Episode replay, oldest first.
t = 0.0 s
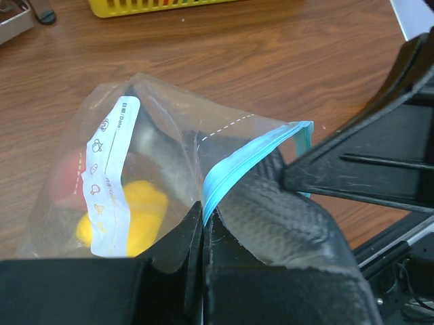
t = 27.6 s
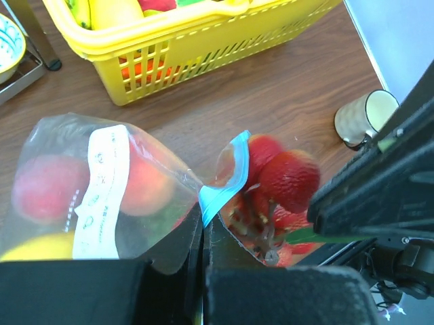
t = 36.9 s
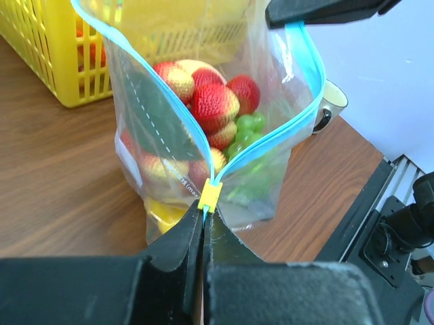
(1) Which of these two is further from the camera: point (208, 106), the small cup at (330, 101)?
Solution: Out of point (208, 106) and the small cup at (330, 101), the one further from the camera is the small cup at (330, 101).
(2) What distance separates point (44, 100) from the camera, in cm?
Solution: The estimated depth of point (44, 100) from the camera is 36.1 cm.
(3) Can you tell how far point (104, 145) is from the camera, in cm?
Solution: From the lens, point (104, 145) is about 35.6 cm away.
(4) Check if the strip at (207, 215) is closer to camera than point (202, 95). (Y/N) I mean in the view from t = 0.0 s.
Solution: Y
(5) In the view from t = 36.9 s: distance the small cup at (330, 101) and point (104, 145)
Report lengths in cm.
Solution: Between the small cup at (330, 101) and point (104, 145), the distance is 43.2 cm.
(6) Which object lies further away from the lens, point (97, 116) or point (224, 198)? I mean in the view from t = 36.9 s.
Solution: Checking point (97, 116) against point (224, 198), the farther from the camera turns out to be point (97, 116).
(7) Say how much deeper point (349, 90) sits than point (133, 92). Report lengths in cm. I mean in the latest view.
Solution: Relative to point (133, 92), point (349, 90) is further back by 54.0 cm.
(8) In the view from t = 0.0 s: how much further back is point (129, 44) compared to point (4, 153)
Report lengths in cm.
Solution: The distance from the camera to point (129, 44) minus the distance to point (4, 153) comes out to 6.1 cm.
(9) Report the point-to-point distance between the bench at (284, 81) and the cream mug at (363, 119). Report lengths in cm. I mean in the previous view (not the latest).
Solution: The bench at (284, 81) and the cream mug at (363, 119) are 16.3 cm apart.
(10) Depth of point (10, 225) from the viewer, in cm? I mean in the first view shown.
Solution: In camera coordinates, point (10, 225) has a depth of 29.5 cm.
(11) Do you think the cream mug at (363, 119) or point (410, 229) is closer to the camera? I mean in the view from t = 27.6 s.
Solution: Weighing the cream mug at (363, 119) against point (410, 229) for camera distance, the nearer is point (410, 229).
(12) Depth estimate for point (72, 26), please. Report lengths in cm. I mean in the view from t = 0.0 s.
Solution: The camera's distance to point (72, 26) comes out to 34.2 cm.
